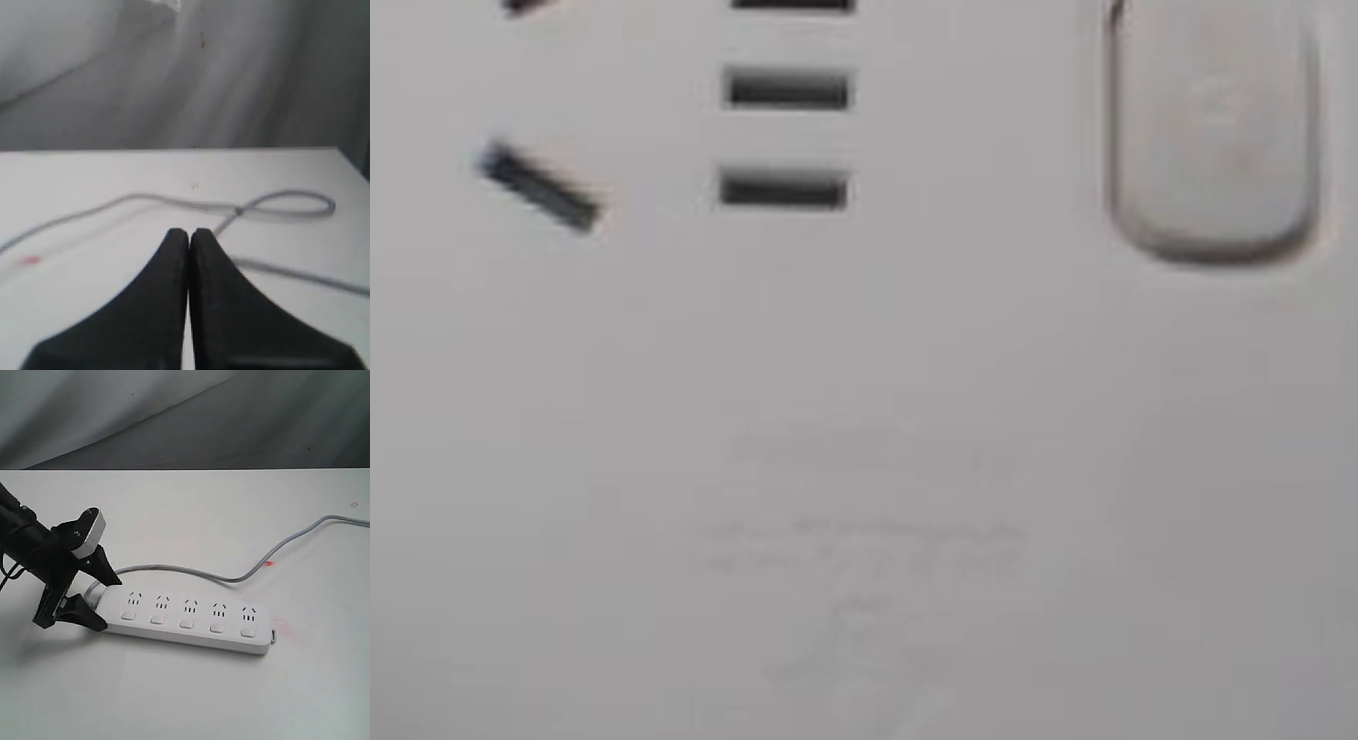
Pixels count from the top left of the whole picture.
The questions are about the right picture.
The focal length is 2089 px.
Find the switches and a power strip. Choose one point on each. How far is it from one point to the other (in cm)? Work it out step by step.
Switches: pixel (1206, 103), depth ≈ 12.2 cm
Power strip: pixel (862, 359), depth ≈ 11.6 cm
Gap across the image ≈ 2.5 cm
Depth gap = 12.2 − 11.6 = 0.6 cm
Total distance = √(gap across the image² + depth gap²) = √(2.5² + 0.6²) = 2.6 cm
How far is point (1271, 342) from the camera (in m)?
0.117
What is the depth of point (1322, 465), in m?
0.115
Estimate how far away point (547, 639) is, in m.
0.111
